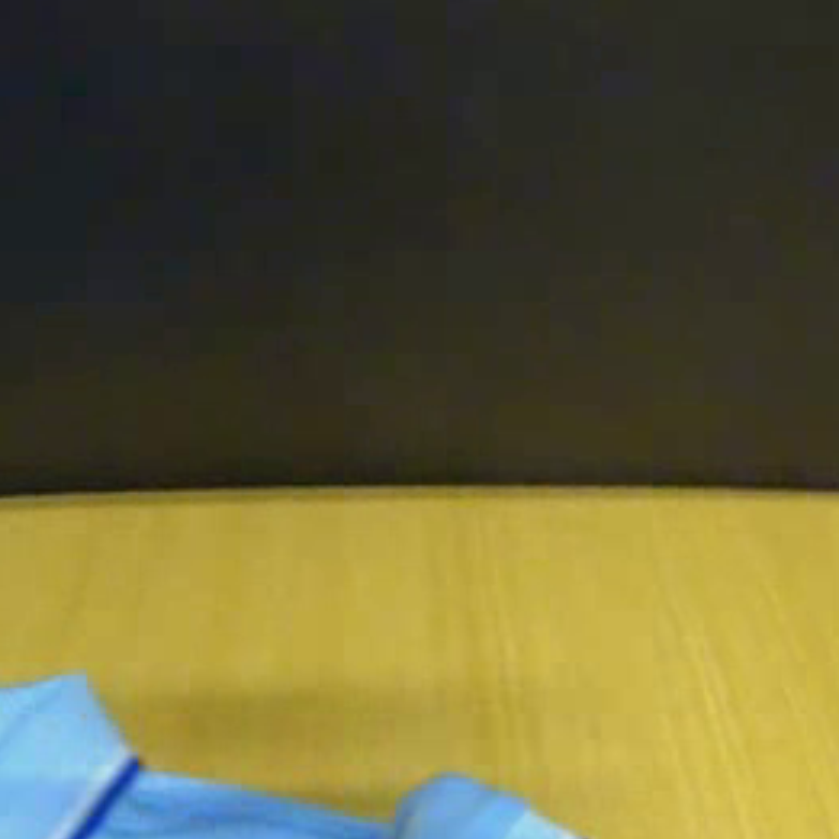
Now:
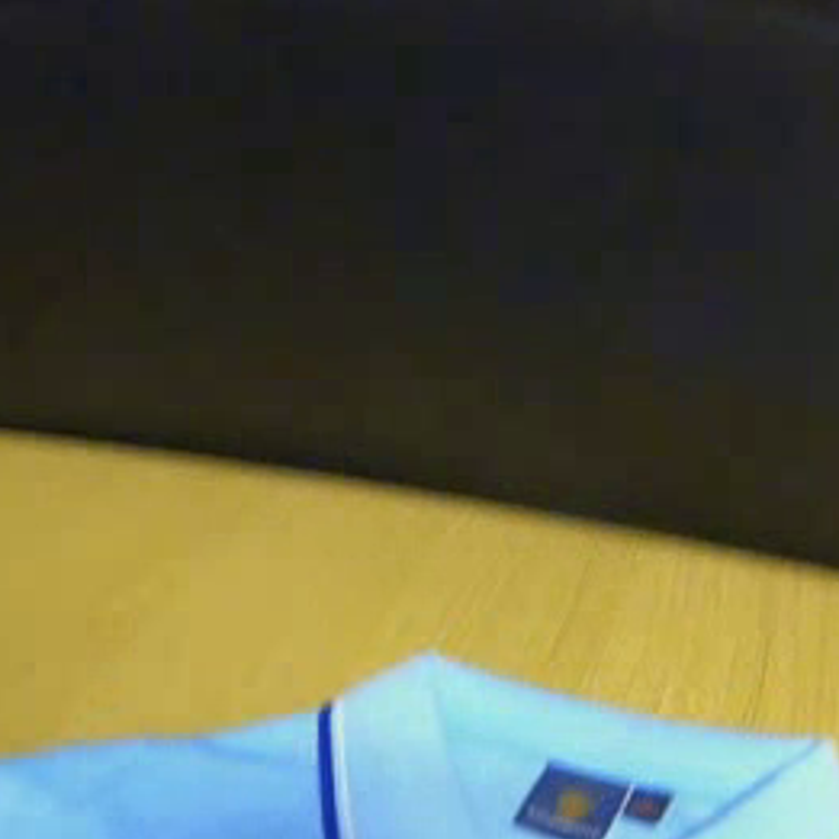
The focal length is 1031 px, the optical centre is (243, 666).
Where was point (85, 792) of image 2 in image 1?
out of view
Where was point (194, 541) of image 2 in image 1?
out of view
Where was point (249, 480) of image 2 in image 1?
out of view
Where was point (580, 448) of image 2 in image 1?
out of view
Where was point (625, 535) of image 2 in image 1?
out of view
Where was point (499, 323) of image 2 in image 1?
out of view
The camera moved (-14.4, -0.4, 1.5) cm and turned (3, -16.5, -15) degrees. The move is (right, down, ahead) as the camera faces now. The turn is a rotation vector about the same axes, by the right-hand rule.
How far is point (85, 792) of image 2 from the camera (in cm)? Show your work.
In image 1: out of view, so can't triangulate
Depth by eye ≈ 31.7 cm
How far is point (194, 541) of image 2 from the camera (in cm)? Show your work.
In image 1: out of view, so can't triangulate
Depth by eye ≈ 44.8 cm
